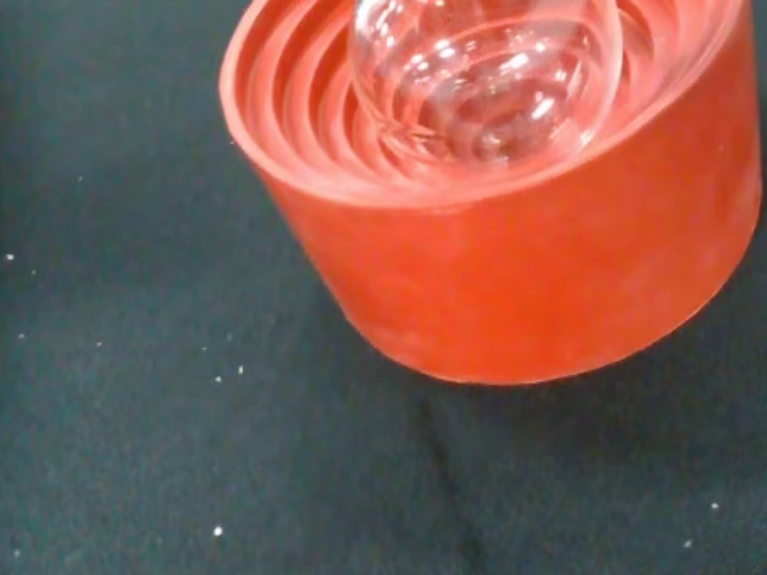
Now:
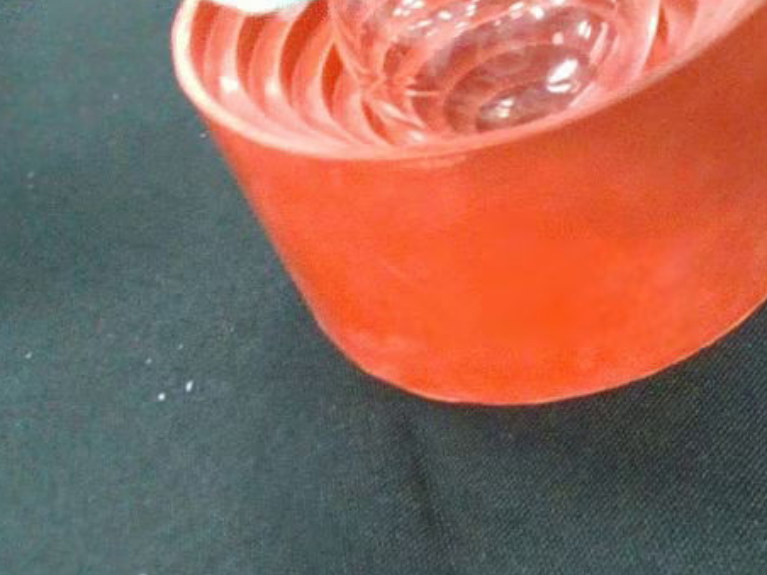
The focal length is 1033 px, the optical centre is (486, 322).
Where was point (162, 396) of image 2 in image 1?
[218, 379]
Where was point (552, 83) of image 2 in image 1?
[535, 116]
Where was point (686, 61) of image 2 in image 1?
[643, 125]
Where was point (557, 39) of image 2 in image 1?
[539, 79]
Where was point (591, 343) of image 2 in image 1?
[572, 338]
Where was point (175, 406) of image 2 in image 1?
[230, 388]
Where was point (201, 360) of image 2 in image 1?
[248, 349]
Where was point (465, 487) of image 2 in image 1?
[474, 454]
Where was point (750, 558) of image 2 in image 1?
[697, 507]
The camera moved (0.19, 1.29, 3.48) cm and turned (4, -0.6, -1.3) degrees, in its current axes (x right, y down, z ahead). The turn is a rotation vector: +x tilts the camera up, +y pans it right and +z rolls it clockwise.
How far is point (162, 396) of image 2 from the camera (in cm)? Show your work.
Match in image 1: (218, 379)
Lens distortion: small
With the camera's turn undone = (218, 379) rotated by (-4, 0.6, 1.3) degrees = (226, 445)
Parallax in x = 226 − 162 = 64 px
Pixels from centre = 226 − 486 = -260 px
Depth = (focal length × move right − pixels from centre × move ahead) / parallax = (1033 × 0.19 − (-260) × 3.48) / 64 = (196.27 − (-904.8)) / 64 = 1101.07 / 64 = 17.2 cm
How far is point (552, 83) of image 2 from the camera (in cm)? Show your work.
Match in image 1: (535, 116)
Lens distortion: small
With the camera's turn undone = (535, 116) rotated by (-4, 0.6, 1.3) degrees = (549, 191)
Parallax in y = 191 − 83 = 108 px
Pixels from centre = 191 − 322 = -131 px
Depth = (focal length × move down − pixels from centre × move ahead) / parallax = (1033 × 1.29 − (-131) × 3.48) / 108 = (1332.57 − (-455.88)) / 108 = 1788.45 / 108 = 16.6 cm
